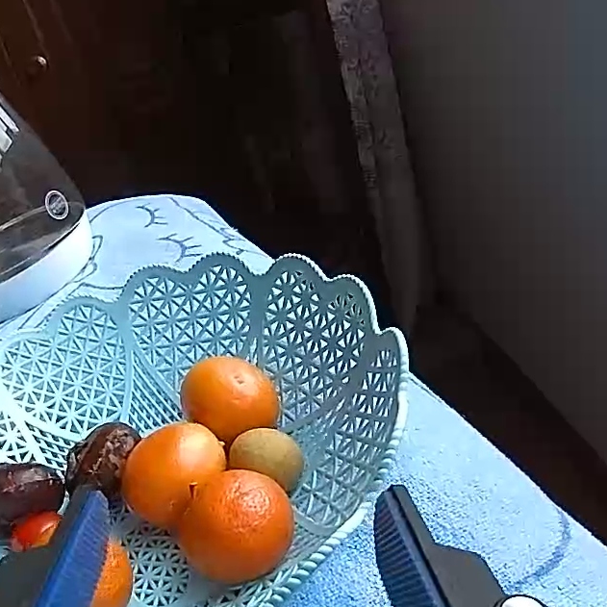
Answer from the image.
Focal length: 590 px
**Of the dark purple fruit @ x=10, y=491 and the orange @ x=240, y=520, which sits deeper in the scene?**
The dark purple fruit is the more distant one.

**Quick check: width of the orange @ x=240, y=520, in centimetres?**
That'd be about 3.3 cm.

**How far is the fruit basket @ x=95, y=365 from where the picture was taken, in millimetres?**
Roughly 297 mm.

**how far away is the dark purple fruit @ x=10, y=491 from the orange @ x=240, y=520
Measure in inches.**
I'd say 3.8 in.

